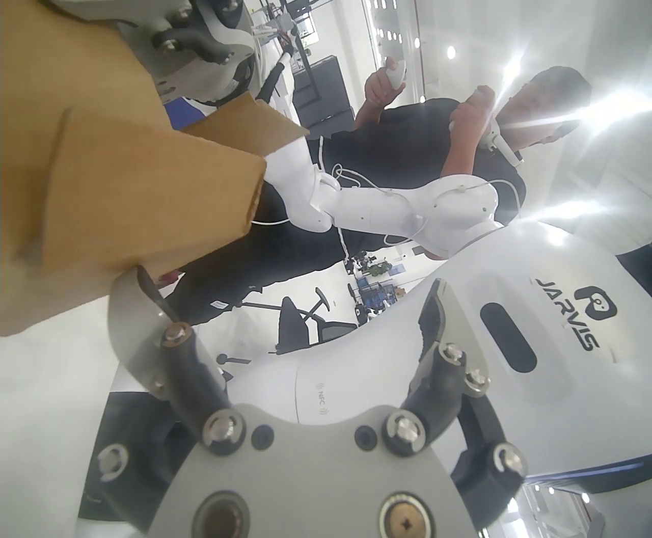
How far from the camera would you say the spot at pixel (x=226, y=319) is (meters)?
Roughly 1.691m from the viewpoint.

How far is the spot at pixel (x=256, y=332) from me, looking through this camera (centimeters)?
201.0cm or so.

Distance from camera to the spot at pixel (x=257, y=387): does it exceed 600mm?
no

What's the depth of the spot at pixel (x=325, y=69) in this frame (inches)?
Around 144.5in.

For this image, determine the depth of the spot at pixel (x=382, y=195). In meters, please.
I'd say 0.453m.

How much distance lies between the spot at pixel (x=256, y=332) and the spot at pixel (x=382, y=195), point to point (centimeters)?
The distance is about 180.3cm.

